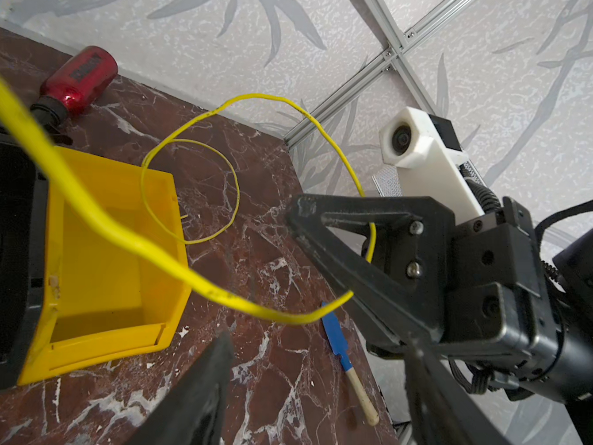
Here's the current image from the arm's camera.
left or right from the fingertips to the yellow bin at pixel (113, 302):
left
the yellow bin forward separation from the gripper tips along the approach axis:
17.7 centimetres
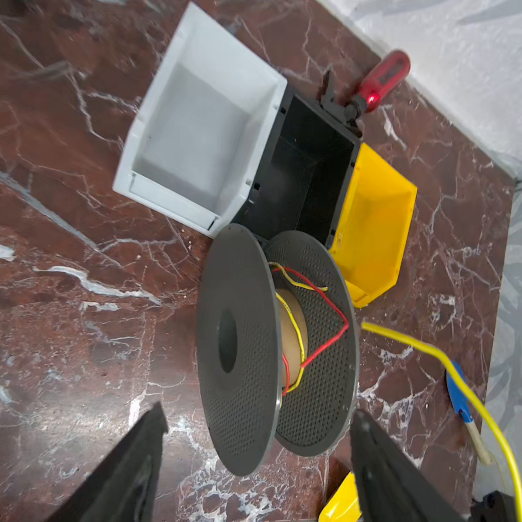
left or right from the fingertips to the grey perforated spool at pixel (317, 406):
right
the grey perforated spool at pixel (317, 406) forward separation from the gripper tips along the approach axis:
10.5 centimetres
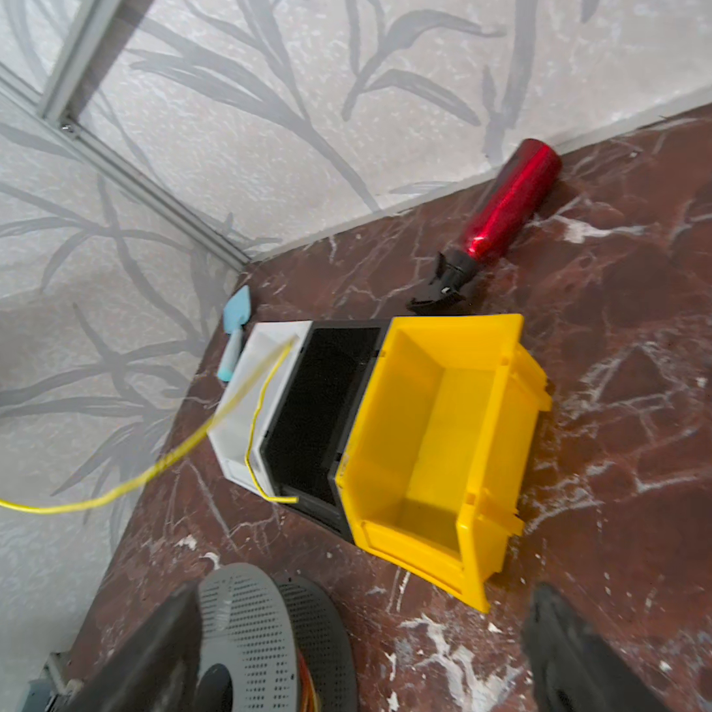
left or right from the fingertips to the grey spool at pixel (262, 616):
left
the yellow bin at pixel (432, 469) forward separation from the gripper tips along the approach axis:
23.6 centimetres
